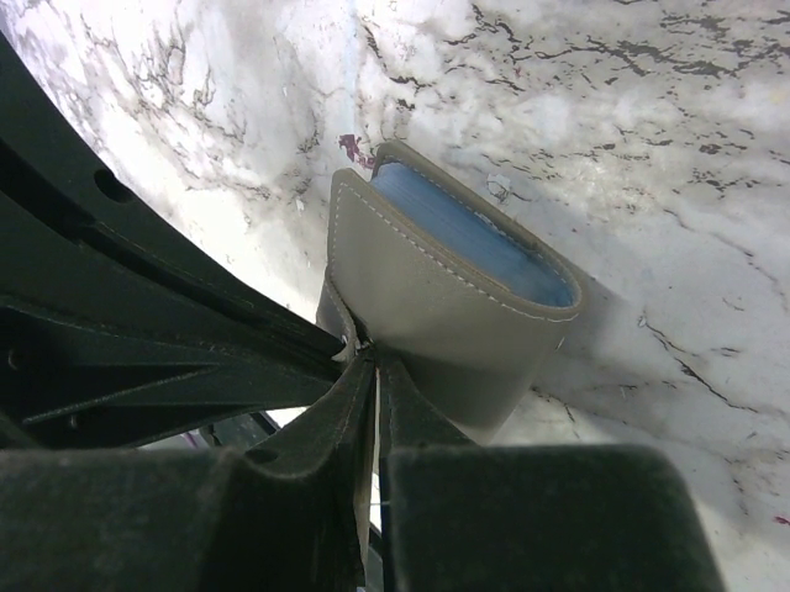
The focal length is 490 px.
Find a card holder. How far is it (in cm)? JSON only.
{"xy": [448, 284], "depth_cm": 11.7}
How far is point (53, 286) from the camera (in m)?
0.093
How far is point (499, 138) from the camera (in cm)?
12.3
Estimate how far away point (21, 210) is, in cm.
9.1
